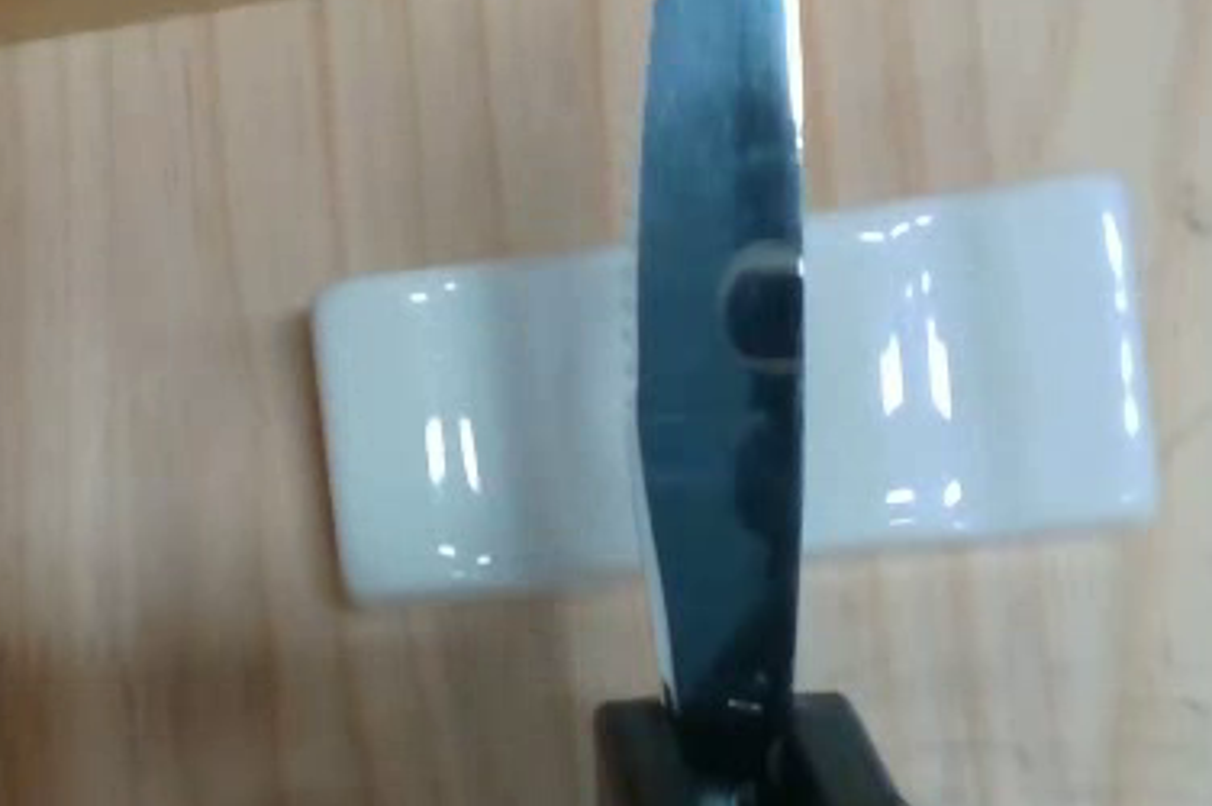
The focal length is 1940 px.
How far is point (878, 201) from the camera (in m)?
0.26
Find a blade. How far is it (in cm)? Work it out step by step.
Pixel: (723, 191)
Edges: (639, 290), (801, 290)
Span in the image = 801 - 639 = 162 px
True span ≈ 1.4 cm
Depth = focal length · true span / span in the image = 1940 · 1.4 / 162 = 16.8 cm
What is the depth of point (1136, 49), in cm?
25.8
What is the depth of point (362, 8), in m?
0.28
